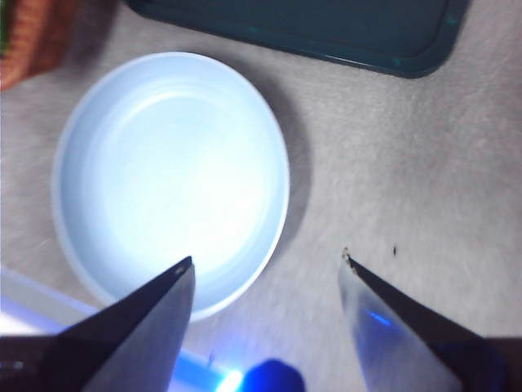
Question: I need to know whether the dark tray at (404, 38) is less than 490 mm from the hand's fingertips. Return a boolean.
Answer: true

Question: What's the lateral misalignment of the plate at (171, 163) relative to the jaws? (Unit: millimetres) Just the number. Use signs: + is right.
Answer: -79

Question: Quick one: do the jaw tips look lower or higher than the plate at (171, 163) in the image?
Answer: lower

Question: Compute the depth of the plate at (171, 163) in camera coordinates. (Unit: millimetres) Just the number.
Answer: 302

